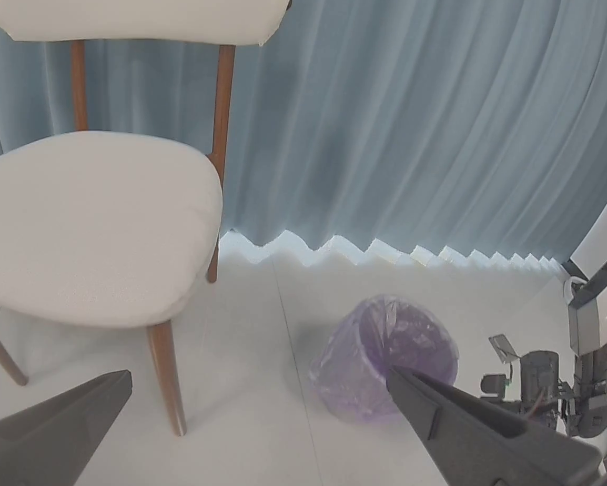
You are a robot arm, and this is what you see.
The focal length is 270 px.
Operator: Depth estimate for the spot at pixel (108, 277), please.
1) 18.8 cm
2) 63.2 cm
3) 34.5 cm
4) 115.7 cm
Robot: 1
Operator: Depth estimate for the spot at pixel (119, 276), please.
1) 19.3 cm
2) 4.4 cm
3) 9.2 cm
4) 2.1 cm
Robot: 1
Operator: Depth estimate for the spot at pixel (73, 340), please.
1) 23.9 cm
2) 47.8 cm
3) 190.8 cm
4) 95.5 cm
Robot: 2
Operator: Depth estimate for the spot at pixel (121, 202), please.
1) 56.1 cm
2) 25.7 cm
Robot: 2
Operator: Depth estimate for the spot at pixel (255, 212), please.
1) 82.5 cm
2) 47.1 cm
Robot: 1
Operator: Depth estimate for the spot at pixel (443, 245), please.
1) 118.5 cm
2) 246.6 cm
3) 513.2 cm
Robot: 1
